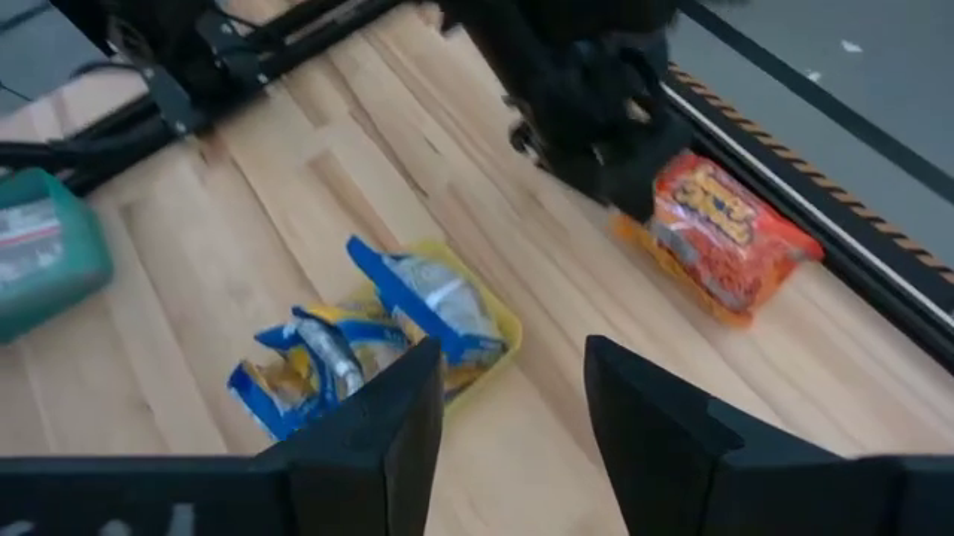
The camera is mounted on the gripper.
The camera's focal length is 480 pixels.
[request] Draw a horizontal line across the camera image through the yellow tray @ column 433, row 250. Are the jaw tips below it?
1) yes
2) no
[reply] 1) yes
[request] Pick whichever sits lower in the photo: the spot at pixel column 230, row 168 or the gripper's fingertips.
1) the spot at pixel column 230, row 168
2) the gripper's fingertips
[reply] 2) the gripper's fingertips
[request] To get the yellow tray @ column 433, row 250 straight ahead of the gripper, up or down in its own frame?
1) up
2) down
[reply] 2) down
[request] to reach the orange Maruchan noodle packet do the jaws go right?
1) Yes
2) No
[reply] 1) Yes
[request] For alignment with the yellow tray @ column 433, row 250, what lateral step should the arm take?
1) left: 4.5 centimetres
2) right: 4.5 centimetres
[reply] 1) left: 4.5 centimetres
